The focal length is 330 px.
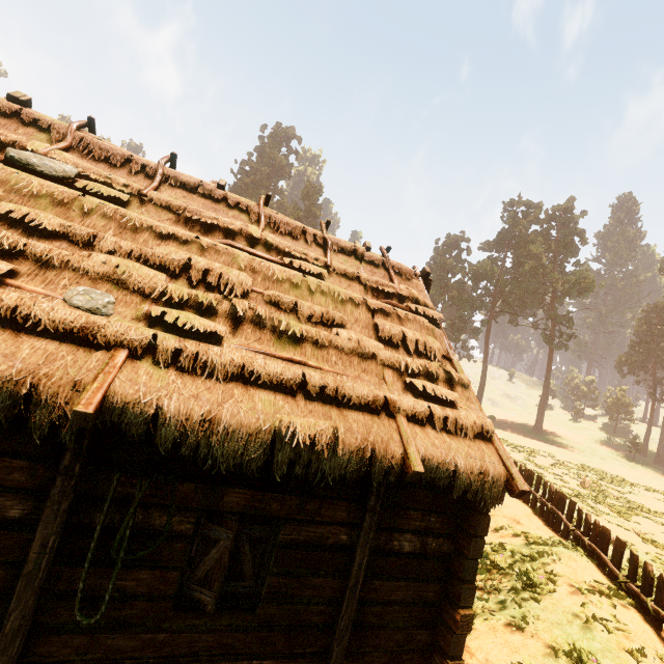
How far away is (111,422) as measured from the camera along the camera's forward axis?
396cm

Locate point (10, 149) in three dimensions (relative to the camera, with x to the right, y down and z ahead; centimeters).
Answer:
(-524, -297, 541)

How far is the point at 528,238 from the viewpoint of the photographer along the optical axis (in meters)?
51.2

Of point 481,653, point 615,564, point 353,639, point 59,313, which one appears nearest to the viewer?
point 59,313

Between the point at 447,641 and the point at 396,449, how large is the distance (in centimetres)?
333

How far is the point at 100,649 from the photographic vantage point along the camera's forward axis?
390 centimetres

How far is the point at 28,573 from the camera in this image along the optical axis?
360cm

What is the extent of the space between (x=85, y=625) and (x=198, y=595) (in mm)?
1220

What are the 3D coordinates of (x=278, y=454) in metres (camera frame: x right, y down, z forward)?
(-0.68, 1.57, 4.24)

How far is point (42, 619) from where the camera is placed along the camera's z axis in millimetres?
3713

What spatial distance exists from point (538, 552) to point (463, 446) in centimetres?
566

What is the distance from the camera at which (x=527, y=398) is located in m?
79.9

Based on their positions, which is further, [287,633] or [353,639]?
[353,639]

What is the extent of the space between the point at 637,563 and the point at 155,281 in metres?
10.9

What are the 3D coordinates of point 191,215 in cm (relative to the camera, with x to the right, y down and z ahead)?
(-284, -236, 670)

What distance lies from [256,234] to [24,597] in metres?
6.32

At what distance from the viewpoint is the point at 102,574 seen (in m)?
3.91

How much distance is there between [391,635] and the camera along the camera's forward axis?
5.22 metres

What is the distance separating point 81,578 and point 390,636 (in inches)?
177

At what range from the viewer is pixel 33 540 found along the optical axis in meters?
3.63

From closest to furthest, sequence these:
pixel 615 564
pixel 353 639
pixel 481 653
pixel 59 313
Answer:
pixel 59 313
pixel 353 639
pixel 481 653
pixel 615 564

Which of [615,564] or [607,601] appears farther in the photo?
[615,564]

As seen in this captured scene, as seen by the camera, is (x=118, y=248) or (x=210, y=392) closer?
(x=210, y=392)
